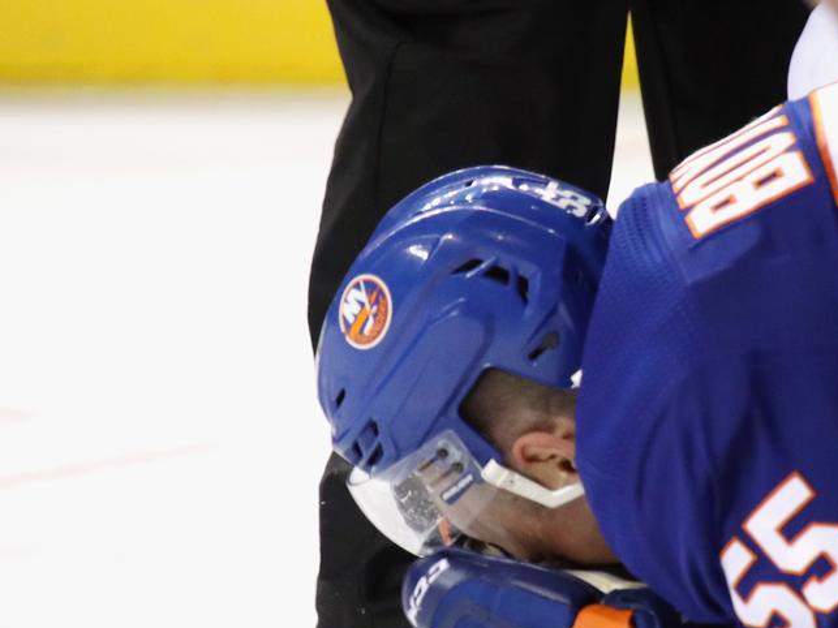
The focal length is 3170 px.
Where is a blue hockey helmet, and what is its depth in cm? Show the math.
Pixel: (447, 335)
Edge pixels: (375, 521), (527, 172)
Span in pixels = √((527 − 375)² + (521 − 172)²) = 381 px
True span ≈ 26.4 cm
Distance from the camera = focal length × true span / span in pixels = 3170 × 26.4 / 381 = 219.7 cm
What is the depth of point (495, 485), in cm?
222.5
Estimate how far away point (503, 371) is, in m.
2.19
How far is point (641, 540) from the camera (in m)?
2.05
